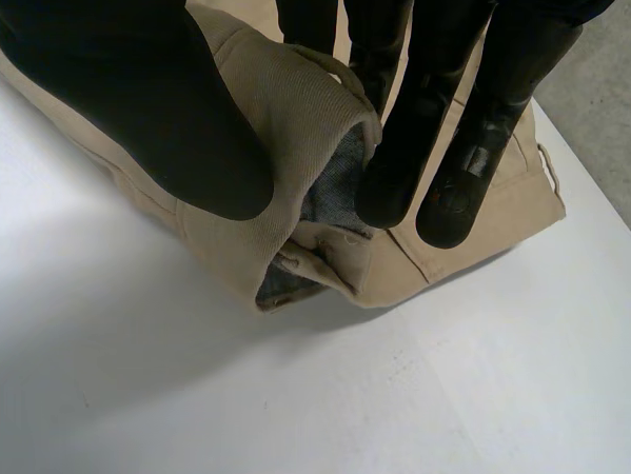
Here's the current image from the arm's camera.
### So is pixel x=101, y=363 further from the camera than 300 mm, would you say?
No

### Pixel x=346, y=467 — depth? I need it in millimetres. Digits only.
171

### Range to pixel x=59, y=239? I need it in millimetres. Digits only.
151

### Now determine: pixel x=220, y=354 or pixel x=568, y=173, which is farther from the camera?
pixel x=568, y=173

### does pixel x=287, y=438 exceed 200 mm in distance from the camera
No

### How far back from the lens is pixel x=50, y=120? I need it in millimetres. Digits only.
172

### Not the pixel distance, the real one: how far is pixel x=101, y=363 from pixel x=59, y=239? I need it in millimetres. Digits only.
49

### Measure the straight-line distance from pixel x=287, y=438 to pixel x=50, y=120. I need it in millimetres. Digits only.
163

